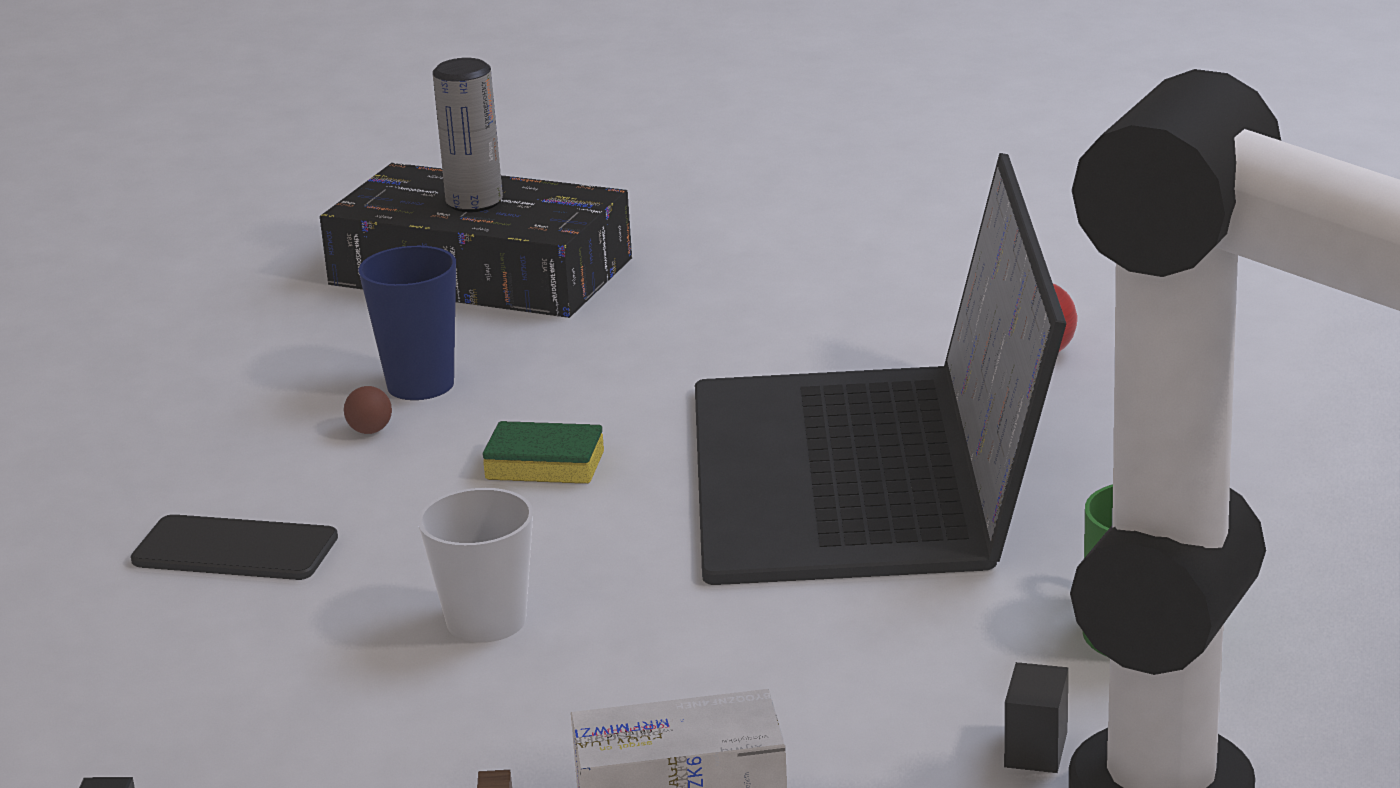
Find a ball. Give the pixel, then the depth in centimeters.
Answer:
[367, 409], 210.1 centimeters

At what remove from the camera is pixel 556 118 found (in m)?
2.763

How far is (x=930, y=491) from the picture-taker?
196.6 centimetres

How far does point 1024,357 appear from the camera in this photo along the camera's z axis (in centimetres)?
186.4

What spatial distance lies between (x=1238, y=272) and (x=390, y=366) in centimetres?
77.2

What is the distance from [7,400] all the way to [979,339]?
84.4 centimetres

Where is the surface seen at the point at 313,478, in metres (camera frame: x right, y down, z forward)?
(-0.311, 0.068, 2.061)

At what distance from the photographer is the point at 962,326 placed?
2.106 metres

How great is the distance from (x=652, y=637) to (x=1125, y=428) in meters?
0.475

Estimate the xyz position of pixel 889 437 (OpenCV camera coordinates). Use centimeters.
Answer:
(15.2, 3.5, 204.6)

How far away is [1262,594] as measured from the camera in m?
1.833

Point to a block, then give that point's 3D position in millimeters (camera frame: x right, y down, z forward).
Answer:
[1036, 717], at (215, 207, 1637)

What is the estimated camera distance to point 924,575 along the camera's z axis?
6.166 feet

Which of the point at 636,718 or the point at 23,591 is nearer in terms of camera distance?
the point at 636,718

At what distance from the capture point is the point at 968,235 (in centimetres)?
242.8

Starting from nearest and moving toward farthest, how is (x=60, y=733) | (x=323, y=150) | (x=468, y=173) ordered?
(x=60, y=733)
(x=468, y=173)
(x=323, y=150)

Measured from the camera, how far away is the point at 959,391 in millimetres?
2076

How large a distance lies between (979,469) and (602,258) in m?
0.535

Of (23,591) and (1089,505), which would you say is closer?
(1089,505)
